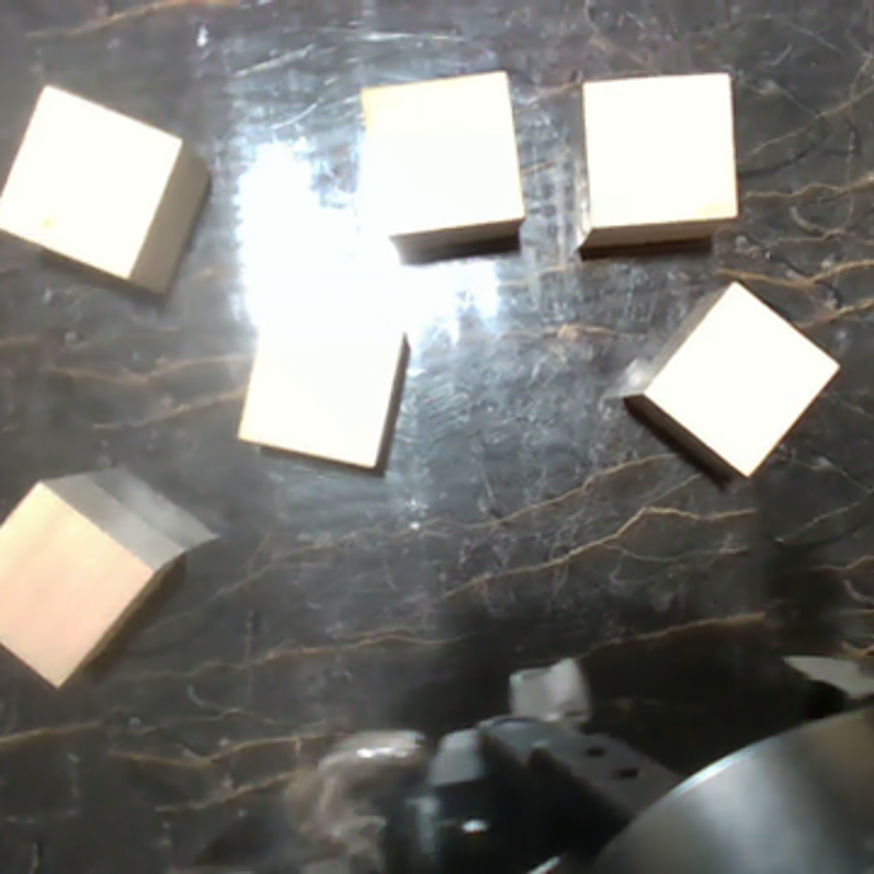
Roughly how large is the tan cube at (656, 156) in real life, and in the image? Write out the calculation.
Actual size ≈ 5.5 cm
Opposite edges: (652, 79), (661, 242)
Size in pixels = √((661 - 652)² + (242 - 79)²) = 163 px
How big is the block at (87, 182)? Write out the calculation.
Actual size ≈ 6.1 cm
Opposite edges: (19, 155), (192, 225)
Size in pixels = √((192 - 19)² + (225 - 155)²) = 187 px
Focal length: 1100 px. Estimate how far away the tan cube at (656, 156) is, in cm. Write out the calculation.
Distance from the camera = focal length × actual size / size in pixels = 1100 × 5.5 / 163 = 37.1 cm
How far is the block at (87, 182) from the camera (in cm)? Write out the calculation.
Distance from the camera = focal length × actual size / size in pixels = 1100 × 6.1 / 187 = 35.9 cm
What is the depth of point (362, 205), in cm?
41.9
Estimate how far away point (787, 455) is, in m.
0.431
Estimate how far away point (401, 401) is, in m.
0.422
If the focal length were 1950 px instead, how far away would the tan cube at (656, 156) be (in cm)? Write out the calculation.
Distance from the camera = focal length × actual size / size in pixels = 1950 × 5.5 / 163 = 65.8 cm
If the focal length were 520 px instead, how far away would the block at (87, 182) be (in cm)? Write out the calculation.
Distance from the camera = focal length × actual size / size in pixels = 520 × 6.1 / 187 = 17.0 cm
